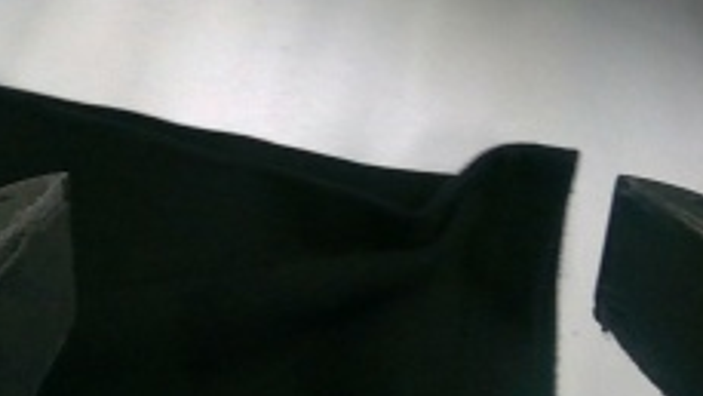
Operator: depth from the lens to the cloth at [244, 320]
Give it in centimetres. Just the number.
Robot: 16.8
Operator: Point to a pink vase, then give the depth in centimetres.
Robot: Pink vase not found
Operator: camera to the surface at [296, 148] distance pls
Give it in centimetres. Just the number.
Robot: 19.2
